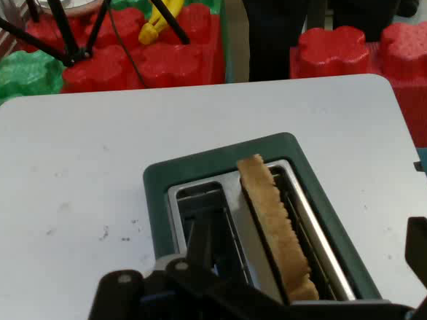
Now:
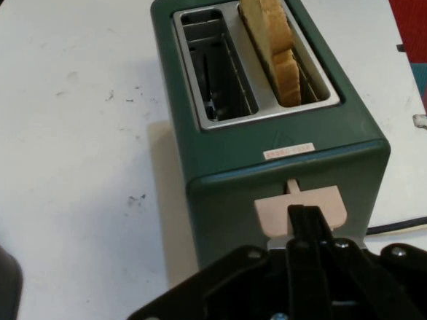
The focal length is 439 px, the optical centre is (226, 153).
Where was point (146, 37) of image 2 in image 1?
[143, 156]
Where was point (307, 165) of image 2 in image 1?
out of view
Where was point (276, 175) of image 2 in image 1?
out of view
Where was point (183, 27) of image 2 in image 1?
[178, 201]
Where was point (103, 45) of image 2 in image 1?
[98, 168]
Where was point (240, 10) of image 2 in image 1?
[242, 186]
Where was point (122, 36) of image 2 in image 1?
[117, 155]
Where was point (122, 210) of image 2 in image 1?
out of view
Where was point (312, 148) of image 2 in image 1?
out of view
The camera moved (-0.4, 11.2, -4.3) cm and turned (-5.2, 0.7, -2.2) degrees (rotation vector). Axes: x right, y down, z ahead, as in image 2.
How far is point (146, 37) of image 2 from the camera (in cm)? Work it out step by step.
Same point in image 1: (143, 156)
Lens distortion: small
Corrected for the turn = (143, 156) rotated by (5.2, -0.7, 2.2) degrees = (138, 113)
Parallax in y = 113 - 37 = 76 px
Pixels from centre = 113 - 153 = -40 px
Depth = (focal length × move down - pixels from centre × move ahead) / parallax = (439 × 11.2 - (-40) × (-4.3)) / 76 = (4916.8 - 172) / 76 = 4744.8 / 76 = 62.4 cm
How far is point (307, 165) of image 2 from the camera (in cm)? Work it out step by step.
Same point in image 1: out of view, so can't triangulate
Depth by eye ≈ 26.1 cm
